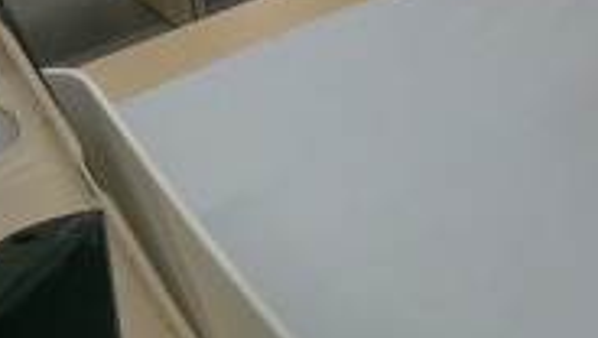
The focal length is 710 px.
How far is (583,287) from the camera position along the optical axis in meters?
0.281

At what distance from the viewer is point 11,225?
9.69 inches

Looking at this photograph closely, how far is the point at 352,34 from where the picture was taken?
1.521ft

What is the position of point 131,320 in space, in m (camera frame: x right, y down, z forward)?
(-0.056, 0.052, 0.247)

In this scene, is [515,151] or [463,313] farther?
[515,151]

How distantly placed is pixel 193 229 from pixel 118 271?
0.070 meters

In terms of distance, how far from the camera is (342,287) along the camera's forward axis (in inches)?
11.73

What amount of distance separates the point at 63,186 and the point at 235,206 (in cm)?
10.5

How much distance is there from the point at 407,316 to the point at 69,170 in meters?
0.139

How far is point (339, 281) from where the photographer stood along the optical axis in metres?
0.301

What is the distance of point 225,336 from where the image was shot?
22.5 centimetres

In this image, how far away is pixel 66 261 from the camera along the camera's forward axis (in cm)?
8.3

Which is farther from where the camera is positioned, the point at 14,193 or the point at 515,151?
the point at 515,151

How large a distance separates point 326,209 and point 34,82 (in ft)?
0.460

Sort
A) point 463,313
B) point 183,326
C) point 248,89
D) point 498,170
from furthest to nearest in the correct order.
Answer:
point 248,89 > point 498,170 > point 463,313 > point 183,326

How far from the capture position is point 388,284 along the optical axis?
296 millimetres

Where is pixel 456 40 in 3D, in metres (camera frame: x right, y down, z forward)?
(0.102, -0.082, 0.446)

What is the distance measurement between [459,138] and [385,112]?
47mm

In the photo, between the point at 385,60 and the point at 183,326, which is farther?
the point at 385,60

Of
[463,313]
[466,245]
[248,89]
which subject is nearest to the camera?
[463,313]

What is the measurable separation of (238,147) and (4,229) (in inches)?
6.11

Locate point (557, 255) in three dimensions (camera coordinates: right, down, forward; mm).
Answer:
(113, 38, 296)

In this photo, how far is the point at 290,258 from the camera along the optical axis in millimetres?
315
